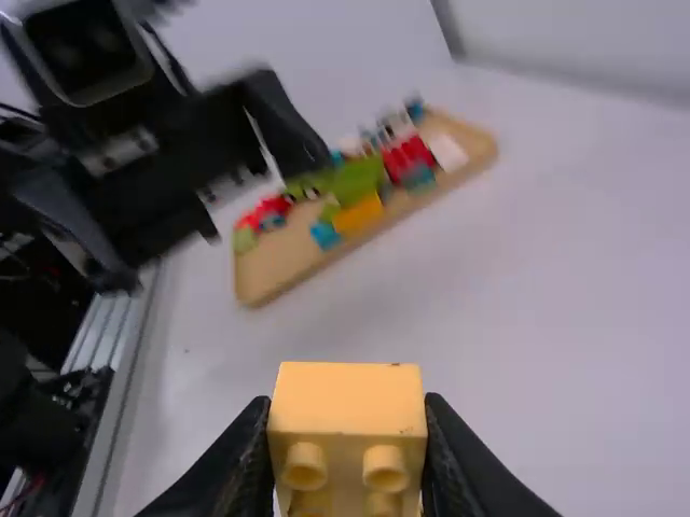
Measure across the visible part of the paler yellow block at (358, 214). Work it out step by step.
True size ≈ 6.2 cm
Opposite edges: (335, 227), (381, 203)
Apparent size = √((381 − 335)² + (227 − 203)²) = 52 px
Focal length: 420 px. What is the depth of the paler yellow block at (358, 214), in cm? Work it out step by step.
Distance = focal length × true size / apparent size = 420 × 6.2 / 52 = 50.1 cm
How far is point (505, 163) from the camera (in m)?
0.48
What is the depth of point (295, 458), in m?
0.08
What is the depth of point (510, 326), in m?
0.33
